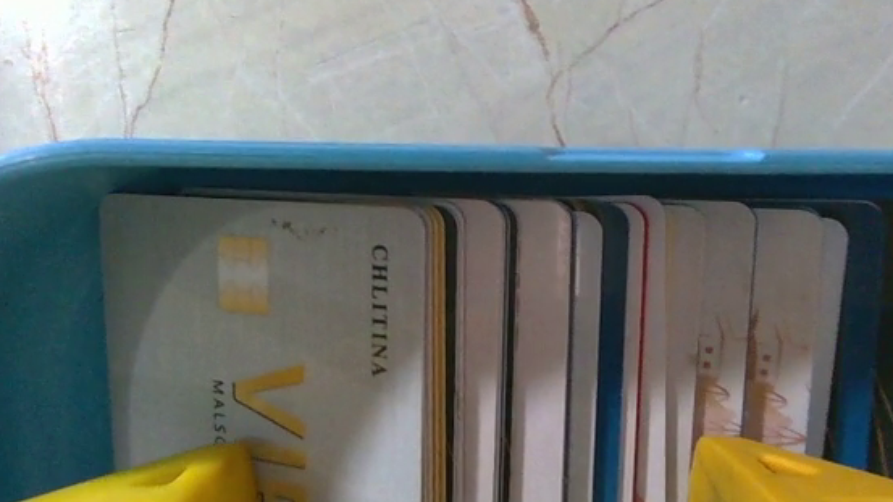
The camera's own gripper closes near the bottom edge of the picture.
- need to line up on the credit cards at [567, 399], how much each way
Give it in cm. Answer in JSON. Use signs: + is left and up.
- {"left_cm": -1.4, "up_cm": 1.2}
- Determine whether the pale card at [299, 318] is within 1 cm of the end-effector fingertips. Answer in JSON.
- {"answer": false}
- Left/right offset of the blue tray at [16, 334] with respect to the end effector, in cm? Answer in JSON. Positive means left.
- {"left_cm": 6.5}
- Is it an upward or downward move in the gripper's image to point at the blue tray at [16, 334]? Answer in JSON.
- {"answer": "up"}
